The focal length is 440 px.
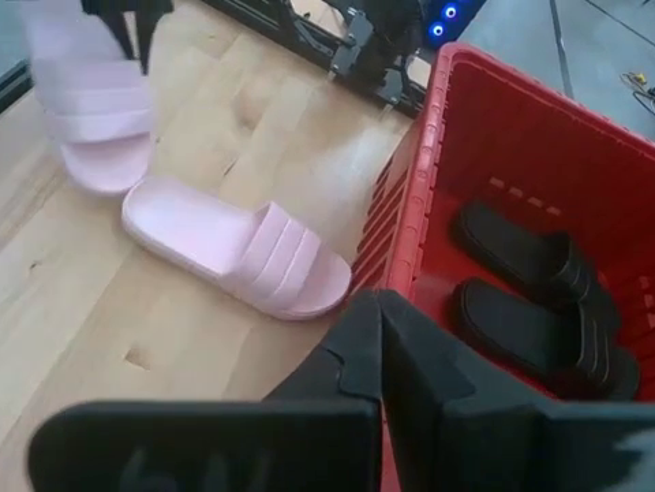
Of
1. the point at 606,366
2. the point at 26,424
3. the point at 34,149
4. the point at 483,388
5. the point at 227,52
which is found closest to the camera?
the point at 483,388

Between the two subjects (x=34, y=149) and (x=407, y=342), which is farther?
(x=34, y=149)

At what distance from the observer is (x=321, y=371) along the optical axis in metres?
0.07

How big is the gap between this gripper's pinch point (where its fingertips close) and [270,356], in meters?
0.36

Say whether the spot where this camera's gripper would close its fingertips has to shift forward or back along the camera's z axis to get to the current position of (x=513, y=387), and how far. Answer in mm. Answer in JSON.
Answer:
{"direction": "back", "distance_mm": 46}

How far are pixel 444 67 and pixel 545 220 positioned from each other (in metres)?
0.31

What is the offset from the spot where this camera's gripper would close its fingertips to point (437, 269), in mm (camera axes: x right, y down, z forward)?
(135, 13, 480)

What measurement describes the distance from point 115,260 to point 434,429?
431 millimetres

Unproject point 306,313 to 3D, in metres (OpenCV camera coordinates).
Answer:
(-0.022, 0.071, 0.466)

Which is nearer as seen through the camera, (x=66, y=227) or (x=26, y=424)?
(x=26, y=424)

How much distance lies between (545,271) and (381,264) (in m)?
0.31

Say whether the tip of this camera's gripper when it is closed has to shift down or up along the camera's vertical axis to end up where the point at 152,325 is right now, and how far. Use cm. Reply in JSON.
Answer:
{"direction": "down", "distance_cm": 5.6}

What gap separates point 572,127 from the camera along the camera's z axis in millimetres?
545

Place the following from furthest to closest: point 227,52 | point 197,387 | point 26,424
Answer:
point 227,52 > point 197,387 > point 26,424

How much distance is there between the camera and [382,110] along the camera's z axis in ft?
2.41

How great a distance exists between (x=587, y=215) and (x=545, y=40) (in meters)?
3.63

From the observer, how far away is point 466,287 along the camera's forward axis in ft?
1.77

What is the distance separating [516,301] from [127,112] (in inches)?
19.15

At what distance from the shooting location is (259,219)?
47.3 cm

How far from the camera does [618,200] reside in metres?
0.60

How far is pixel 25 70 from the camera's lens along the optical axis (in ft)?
1.62

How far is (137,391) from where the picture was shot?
1.256 feet

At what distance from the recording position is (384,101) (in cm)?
73.1

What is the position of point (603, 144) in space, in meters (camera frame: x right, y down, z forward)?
(0.344, -0.127, 0.549)

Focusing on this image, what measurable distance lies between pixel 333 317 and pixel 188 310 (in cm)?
15.6

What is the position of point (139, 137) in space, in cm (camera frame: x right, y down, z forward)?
(-18.5, -10.7, 43.6)

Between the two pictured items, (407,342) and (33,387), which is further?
(33,387)
